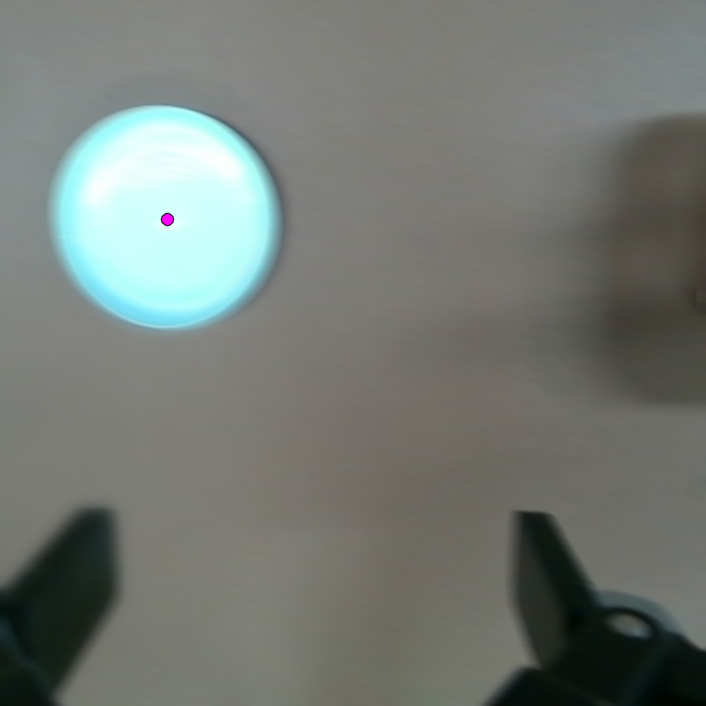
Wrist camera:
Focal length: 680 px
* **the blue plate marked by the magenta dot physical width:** 18.5 centimeters
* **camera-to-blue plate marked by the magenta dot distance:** 57.1 centimeters
